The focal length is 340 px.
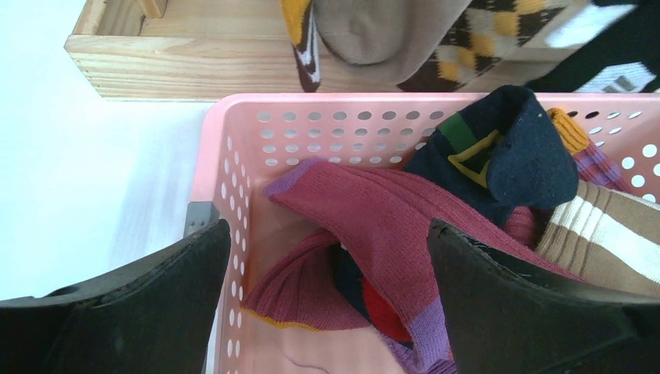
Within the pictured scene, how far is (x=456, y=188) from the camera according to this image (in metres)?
0.196

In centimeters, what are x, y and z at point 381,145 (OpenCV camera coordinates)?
(3.4, -2.9, 22.5)

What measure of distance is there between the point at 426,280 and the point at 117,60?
0.843 feet

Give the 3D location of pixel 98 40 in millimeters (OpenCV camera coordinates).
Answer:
(-165, -105, 235)

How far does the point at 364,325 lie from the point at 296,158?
0.117m

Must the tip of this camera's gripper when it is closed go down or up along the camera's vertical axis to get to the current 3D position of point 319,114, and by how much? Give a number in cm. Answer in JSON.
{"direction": "up", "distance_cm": 6.1}

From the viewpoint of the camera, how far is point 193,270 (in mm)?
109

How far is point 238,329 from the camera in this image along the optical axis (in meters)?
0.186

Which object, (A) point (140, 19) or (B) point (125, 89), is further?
(A) point (140, 19)

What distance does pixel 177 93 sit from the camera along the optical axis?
0.889ft

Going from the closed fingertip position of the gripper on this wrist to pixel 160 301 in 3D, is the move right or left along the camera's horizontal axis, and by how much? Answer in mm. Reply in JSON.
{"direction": "left", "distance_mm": 44}

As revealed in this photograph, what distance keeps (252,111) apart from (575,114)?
0.199 metres

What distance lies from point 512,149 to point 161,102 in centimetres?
26.4

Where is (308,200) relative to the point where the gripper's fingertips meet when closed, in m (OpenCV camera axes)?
(-0.012, -0.011, 0.052)

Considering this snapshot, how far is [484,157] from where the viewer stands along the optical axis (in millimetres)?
199

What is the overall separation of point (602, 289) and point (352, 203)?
133 millimetres

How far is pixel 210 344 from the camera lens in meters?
0.141

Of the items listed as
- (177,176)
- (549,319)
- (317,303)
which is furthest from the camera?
(177,176)

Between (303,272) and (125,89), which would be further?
(125,89)

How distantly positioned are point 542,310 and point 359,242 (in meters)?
0.111

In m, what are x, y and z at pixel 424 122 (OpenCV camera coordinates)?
(0.057, -0.041, 0.207)

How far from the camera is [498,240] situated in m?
0.180

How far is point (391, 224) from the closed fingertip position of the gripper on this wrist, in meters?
0.049

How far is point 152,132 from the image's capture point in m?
0.266

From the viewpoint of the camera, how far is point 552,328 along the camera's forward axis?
65 mm

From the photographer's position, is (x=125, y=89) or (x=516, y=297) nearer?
(x=516, y=297)

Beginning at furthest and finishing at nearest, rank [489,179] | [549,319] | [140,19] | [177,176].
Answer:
1. [140,19]
2. [177,176]
3. [489,179]
4. [549,319]
